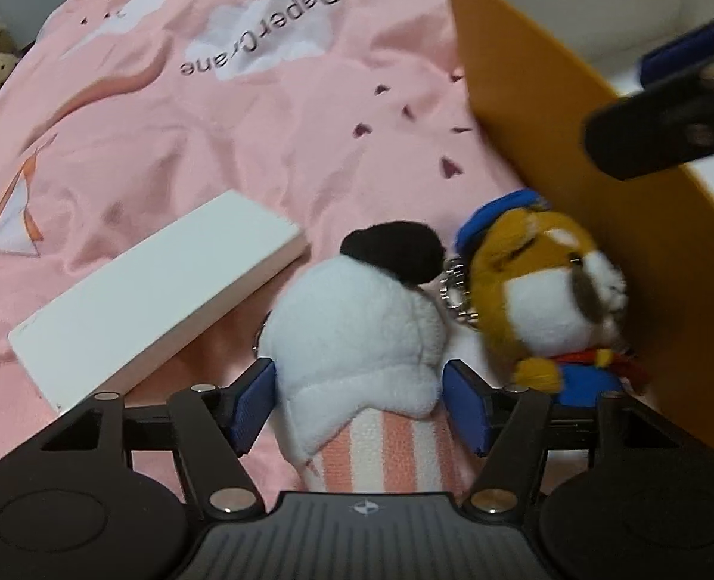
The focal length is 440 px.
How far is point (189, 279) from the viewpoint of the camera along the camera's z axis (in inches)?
7.65

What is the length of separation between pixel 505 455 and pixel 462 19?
0.202 m

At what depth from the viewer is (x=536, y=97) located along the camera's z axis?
0.529ft

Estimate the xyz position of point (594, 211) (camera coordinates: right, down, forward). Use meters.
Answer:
(0.094, -0.030, 0.158)

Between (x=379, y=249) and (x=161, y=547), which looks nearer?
(x=161, y=547)

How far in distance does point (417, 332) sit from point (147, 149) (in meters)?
0.230

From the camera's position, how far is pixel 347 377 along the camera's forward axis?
5.24 inches

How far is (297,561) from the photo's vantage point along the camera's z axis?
50 mm

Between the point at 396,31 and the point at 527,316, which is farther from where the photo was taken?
the point at 396,31

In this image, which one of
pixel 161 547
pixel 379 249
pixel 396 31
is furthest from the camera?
pixel 396 31

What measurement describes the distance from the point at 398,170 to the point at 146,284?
13.9 cm

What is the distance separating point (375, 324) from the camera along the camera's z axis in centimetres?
13.9

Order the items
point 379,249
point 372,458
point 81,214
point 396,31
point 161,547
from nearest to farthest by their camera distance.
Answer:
point 161,547
point 372,458
point 379,249
point 81,214
point 396,31

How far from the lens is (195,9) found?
365mm

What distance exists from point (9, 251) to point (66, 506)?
0.234 meters

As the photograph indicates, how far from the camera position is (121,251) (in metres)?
0.221

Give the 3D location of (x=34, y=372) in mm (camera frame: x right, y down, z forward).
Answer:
(-131, 36, 144)

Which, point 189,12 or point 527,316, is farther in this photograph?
point 189,12

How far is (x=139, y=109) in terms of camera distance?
11.81 inches

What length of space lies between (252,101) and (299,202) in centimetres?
13.9

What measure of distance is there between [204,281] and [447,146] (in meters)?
0.144

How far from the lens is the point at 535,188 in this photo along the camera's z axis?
0.690 feet

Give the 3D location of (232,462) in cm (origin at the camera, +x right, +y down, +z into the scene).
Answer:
(-2.2, 3.1, 7.3)
